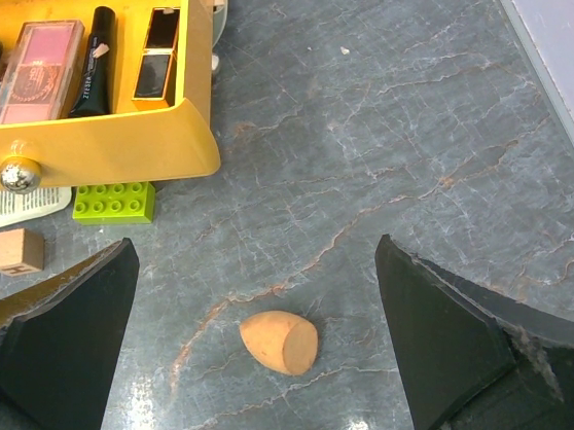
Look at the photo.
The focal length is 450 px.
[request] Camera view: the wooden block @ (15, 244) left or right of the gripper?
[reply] left
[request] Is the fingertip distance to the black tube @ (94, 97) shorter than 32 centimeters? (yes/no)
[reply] yes
